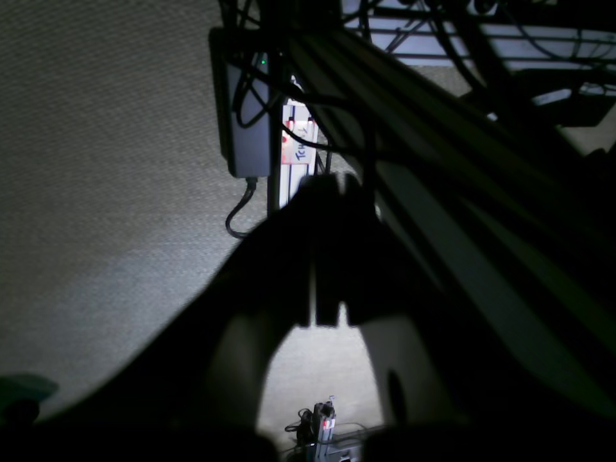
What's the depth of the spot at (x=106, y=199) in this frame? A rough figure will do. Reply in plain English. Relative to the camera, the spot at (x=106, y=199) sits at a depth of 0.65m.
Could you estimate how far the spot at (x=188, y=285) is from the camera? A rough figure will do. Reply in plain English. The camera is separated from the spot at (x=188, y=285) by 0.81m.
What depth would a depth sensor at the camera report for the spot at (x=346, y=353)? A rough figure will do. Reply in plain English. The depth of the spot at (x=346, y=353) is 1.06m.
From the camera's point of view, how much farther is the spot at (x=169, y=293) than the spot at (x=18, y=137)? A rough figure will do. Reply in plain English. Subtracting the depth of the spot at (x=18, y=137) from that of the spot at (x=169, y=293) gives 0.25m.
